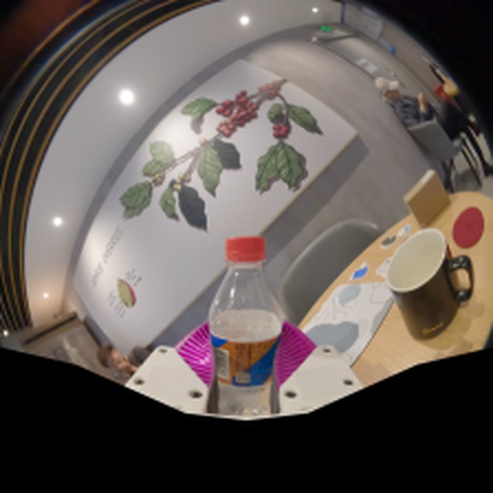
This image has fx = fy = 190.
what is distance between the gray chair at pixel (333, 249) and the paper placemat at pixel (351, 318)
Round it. That's roughly 0.80 m.
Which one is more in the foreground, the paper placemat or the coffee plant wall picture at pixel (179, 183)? The paper placemat is in front.
